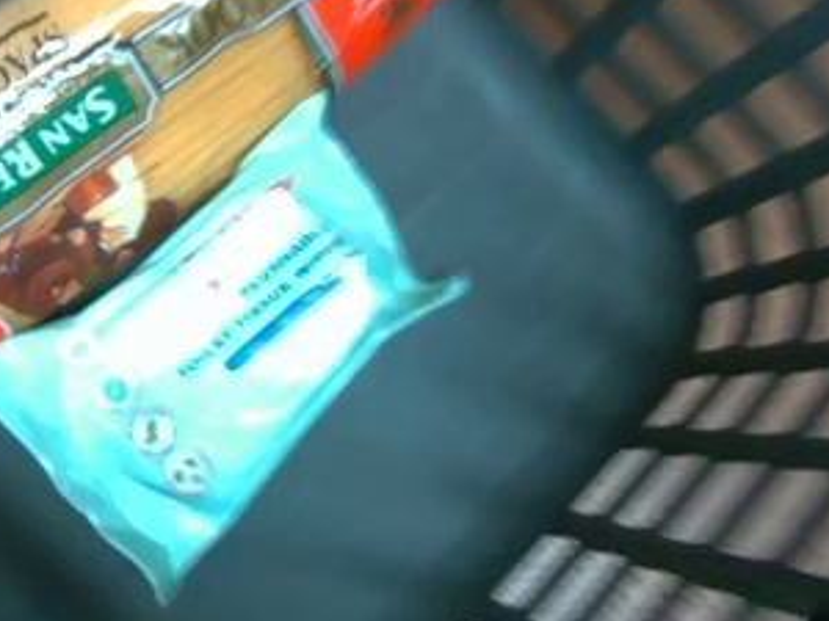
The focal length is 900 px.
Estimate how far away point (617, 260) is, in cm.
29.8
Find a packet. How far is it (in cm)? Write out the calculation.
Location: (158, 396)
Endpoints: (58, 489), (393, 227)
Span in the image = √((393 − 58)² + (489 − 227)²) = 425 px
True span ≈ 12.9 cm
Depth = focal length × true span / span in the image = 900 × 12.9 / 425 = 27.3 cm
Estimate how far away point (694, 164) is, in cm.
27.5
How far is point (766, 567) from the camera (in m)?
0.189
